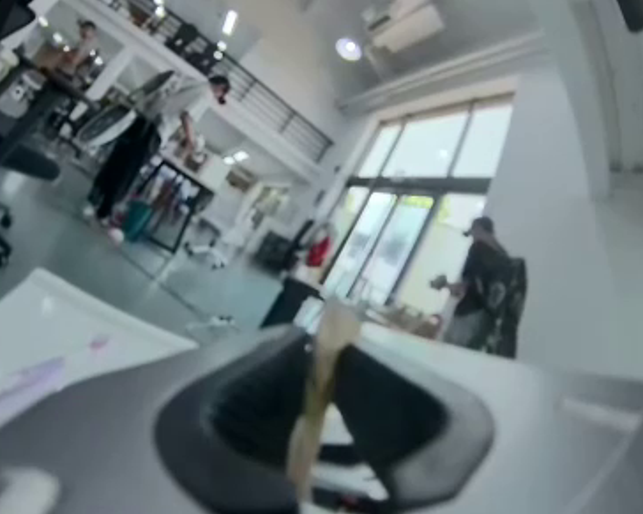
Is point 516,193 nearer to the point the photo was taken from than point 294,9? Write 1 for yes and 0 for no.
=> 1
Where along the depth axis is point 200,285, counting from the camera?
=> 2.1 meters.
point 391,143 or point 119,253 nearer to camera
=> Point 119,253.
